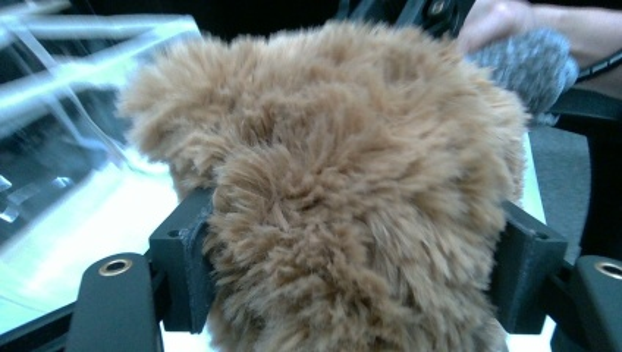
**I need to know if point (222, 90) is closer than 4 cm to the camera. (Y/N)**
N.

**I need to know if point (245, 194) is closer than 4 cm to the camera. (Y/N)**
N.

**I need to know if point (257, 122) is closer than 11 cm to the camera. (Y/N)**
Y.

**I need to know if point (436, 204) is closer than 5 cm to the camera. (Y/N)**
N.

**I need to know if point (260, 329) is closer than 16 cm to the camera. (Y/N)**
Y.

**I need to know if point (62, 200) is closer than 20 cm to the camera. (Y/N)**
N.

